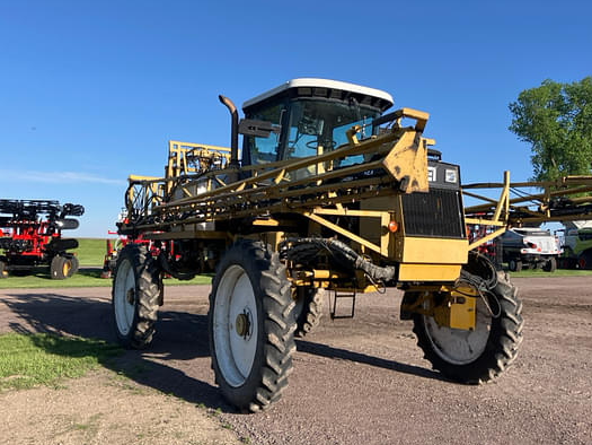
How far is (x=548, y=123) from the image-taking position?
4004cm

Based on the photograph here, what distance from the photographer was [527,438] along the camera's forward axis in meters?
3.78

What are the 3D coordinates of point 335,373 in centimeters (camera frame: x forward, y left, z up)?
(571, -45, -173)

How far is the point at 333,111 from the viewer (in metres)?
5.77

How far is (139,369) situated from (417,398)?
3138mm

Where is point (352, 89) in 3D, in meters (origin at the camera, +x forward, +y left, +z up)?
(5.72, -0.64, 1.50)

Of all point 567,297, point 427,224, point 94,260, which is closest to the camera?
point 427,224

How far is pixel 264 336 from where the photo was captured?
4127mm

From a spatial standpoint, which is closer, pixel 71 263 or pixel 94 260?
pixel 71 263

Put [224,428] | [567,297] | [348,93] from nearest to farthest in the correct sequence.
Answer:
[224,428]
[348,93]
[567,297]

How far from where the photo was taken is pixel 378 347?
7351 mm

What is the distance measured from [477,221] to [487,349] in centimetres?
139

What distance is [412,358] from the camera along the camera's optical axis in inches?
261

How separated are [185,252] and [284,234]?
2.41m

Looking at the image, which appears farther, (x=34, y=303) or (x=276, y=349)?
(x=34, y=303)

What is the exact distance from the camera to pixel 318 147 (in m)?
5.62

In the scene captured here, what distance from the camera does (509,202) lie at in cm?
554

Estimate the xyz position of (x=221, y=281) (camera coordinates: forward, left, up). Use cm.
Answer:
(510, 76, -60)

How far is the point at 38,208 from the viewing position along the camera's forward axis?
19722mm

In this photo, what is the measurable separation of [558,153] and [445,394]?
127 feet

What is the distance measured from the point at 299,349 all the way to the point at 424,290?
8.47 ft

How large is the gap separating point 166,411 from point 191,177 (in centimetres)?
330

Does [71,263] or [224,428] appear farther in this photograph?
[71,263]
